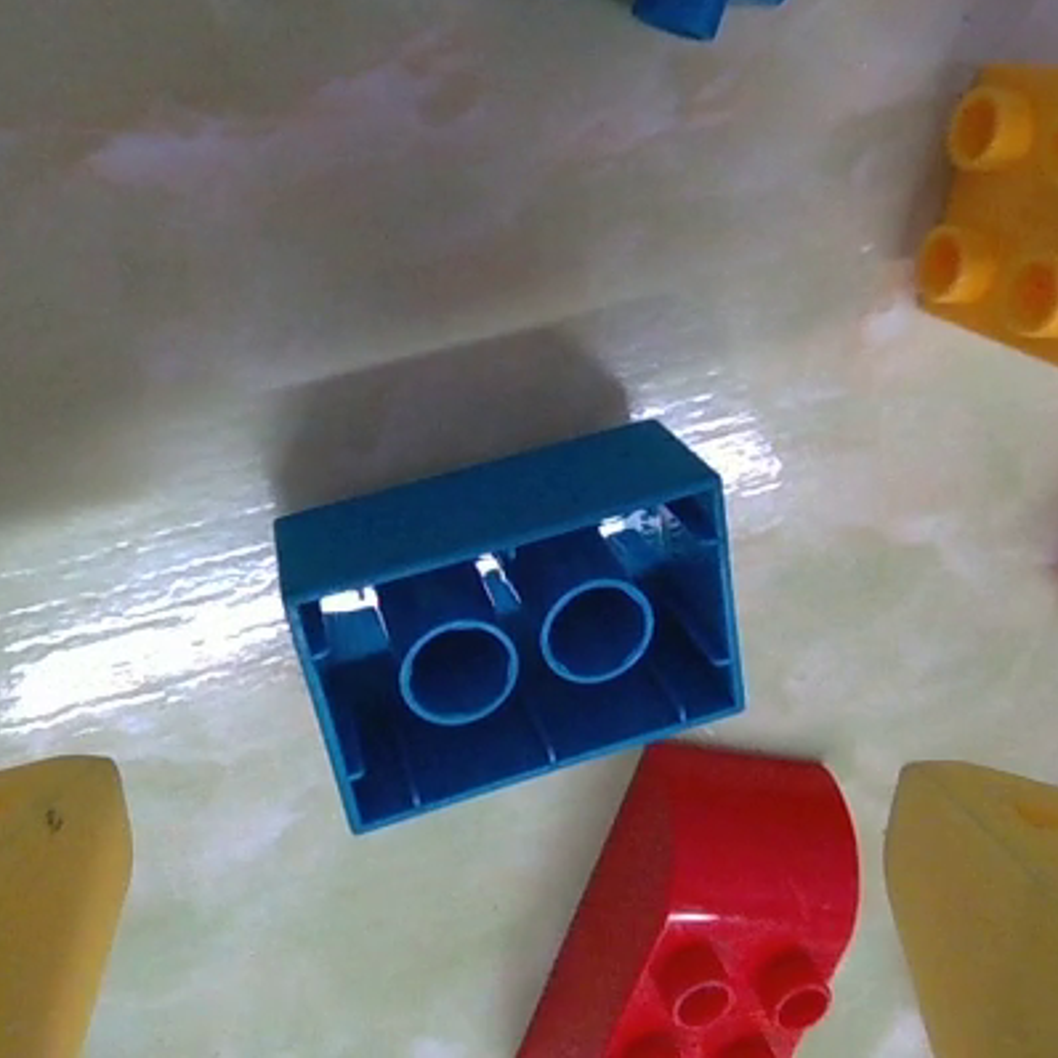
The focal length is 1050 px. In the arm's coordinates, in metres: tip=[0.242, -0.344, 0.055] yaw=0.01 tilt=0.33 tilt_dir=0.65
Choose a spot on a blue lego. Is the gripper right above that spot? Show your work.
Blue lego: at (509, 660)
Going straight down, the gripper lands at: (460, 641)
Offset right in the image ≈ 0.006 m
Offset up in the image ≈ -0.003 m
Image right, in the arm's axes = (cos(yaw), sin(yaw)) = (cos(0.01), sin(0.01)) = (1.000, 0.010)
Image up, in the arm's axes = (-sin(yaw), cos(yaw)) = (-0.010, 1.000)
Move = offset right × image right + offset up × image up = 0.006 × (1.000, 0.010) + (-0.003) × (-0.010, 1.000) = (0.006, -0.003) m
Goal = tip + move = (0.242, -0.344) + (0.006, -0.003) = (0.248, -0.347) m
Distance to move = √(0.006² + (-0.003)²) = 0.007 m
Lined up (within 0.02 m)? 0.007 < 0.02, so yes
